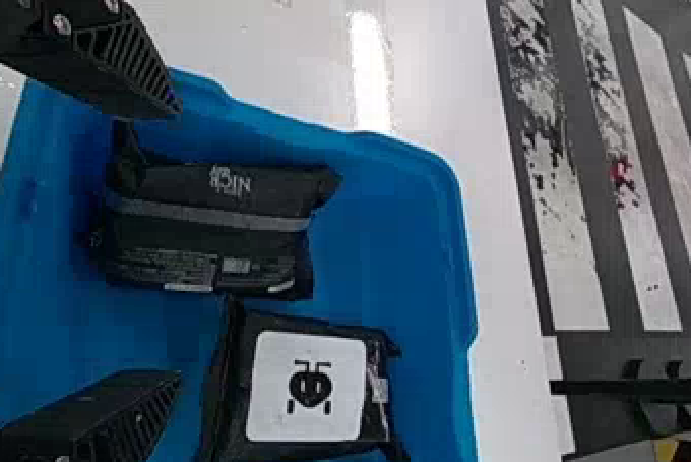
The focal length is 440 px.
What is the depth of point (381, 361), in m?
0.273
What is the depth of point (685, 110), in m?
3.197
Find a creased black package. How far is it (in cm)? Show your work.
Pixel: (202, 226)
Edge pixels: (105, 198), (307, 243)
Apparent span = √((307 - 105)² + (243 - 198)²) = 207 px
Physical span ≈ 11.0 cm
Distance = focal length × physical span / apparent span = 440 × 11.0 / 207 = 23.4 cm
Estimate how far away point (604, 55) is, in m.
2.663
